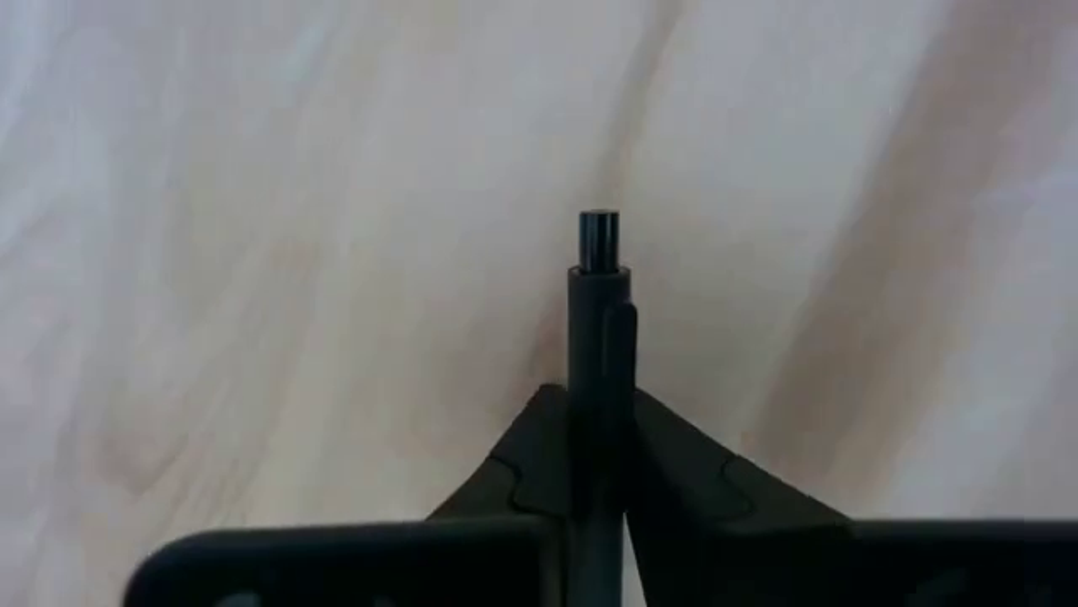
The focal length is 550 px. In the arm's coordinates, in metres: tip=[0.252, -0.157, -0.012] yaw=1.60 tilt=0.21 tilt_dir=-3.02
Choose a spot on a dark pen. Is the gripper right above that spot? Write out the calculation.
Dark pen: pixel (597, 289)
Going straight down, the gripper lands at: (592, 395)
Offset right in the image ≈ -0.001 m
Offset up in the image ≈ 0.025 m
Image right, in the arm's axes = (cos(yaw), sin(yaw)) = (cos(1.60), sin(1.60)) = (-0.029, 1.000)
Image up, in the arm's axes = (-sin(yaw), cos(yaw)) = (-1.000, -0.029)
Move = offset right × image right + offset up × image up = -0.001 × (-0.029, 1.000) + 0.025 × (-1.000, -0.029) = (-0.025, -0.002) m
New position = tip + move = (0.252, -0.157) + (-0.025, -0.002) = (0.227, -0.159) m
Distance to move = √((-0.025)² + (-0.002)²) = 0.025 m
Lined up (within 0.02 m)? 0.025 ≥ 0.02, so no
